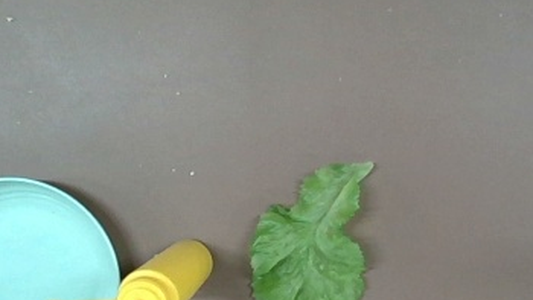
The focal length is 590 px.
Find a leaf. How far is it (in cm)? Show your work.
Position in the image: (306, 265)
Opposite edges: (257, 235), (354, 241)
Span in the image = √((354 − 257)² + (241 − 235)²) = 97 px
True span ≈ 9.3 cm
Distance = focal length × true span / span in the image = 590 × 9.3 / 97 = 56.6 cm
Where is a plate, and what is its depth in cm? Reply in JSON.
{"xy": [12, 245], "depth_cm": 58.3}
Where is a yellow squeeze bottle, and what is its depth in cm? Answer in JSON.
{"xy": [154, 291], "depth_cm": 43.9}
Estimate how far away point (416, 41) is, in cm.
55.3
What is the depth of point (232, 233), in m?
0.58
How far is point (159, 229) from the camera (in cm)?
58.4
